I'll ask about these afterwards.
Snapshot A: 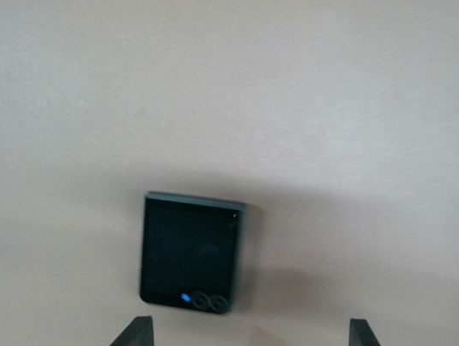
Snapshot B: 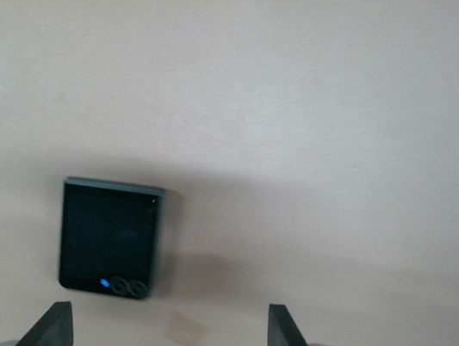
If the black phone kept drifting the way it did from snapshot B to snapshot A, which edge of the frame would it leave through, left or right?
right
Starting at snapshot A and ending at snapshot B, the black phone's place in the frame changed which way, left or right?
left
